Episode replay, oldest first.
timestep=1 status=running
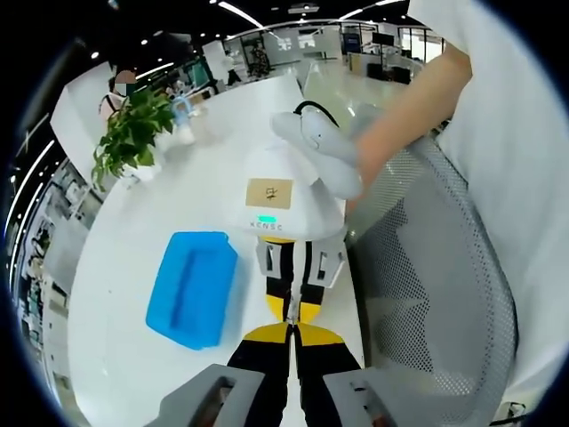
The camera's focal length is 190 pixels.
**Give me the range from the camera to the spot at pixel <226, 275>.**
26.0 centimetres

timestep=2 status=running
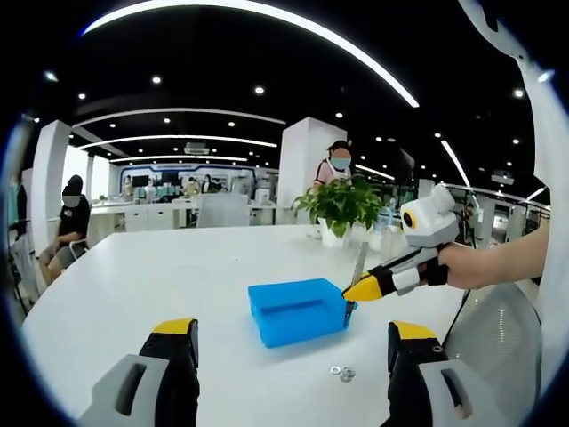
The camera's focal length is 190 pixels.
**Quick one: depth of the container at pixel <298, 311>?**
35.4 centimetres

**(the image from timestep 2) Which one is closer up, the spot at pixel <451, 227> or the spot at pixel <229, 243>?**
the spot at pixel <451, 227>

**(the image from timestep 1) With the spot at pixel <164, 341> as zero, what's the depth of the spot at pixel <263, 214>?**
-13.3 centimetres

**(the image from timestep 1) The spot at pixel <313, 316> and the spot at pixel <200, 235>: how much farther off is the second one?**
8.8 centimetres

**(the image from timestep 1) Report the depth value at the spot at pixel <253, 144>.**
49.2 centimetres

